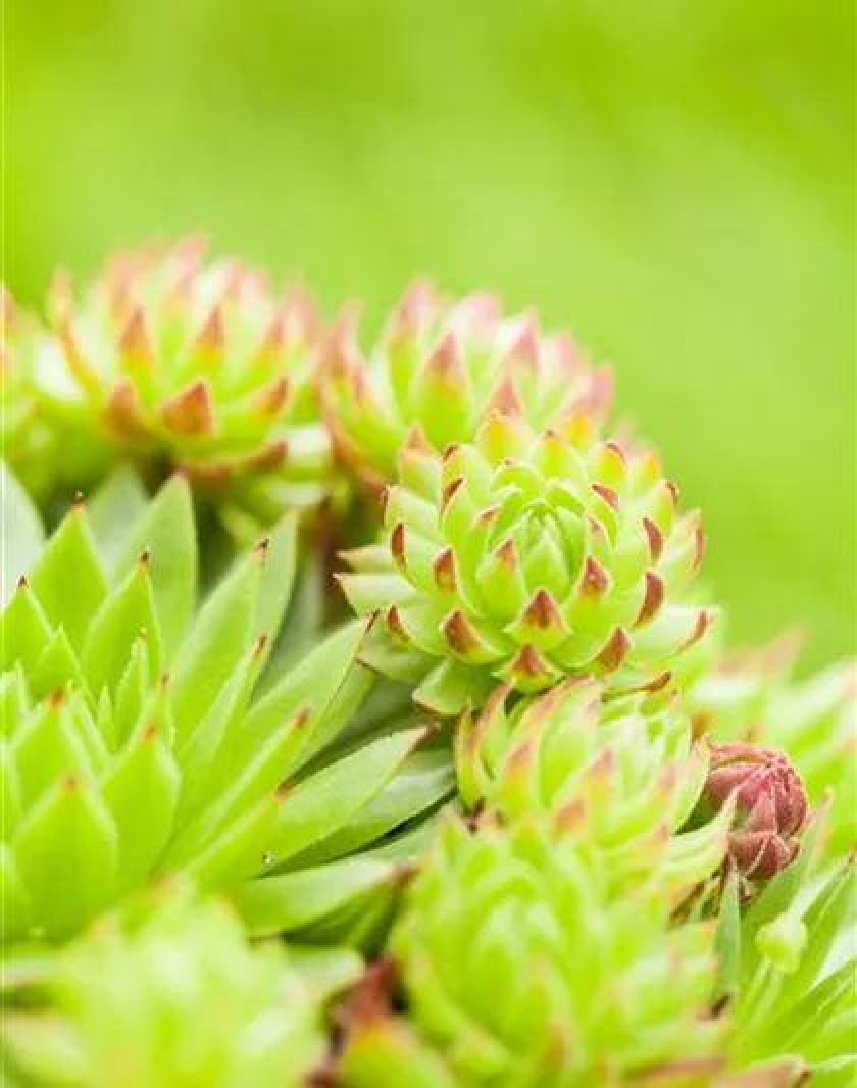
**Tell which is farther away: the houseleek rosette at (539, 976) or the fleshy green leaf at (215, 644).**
The fleshy green leaf

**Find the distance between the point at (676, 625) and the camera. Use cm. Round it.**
25 cm

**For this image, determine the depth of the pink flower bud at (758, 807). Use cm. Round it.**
24 cm

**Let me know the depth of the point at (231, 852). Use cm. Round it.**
23 cm

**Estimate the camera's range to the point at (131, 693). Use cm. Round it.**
25 cm

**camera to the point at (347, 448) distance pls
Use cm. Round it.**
28 cm

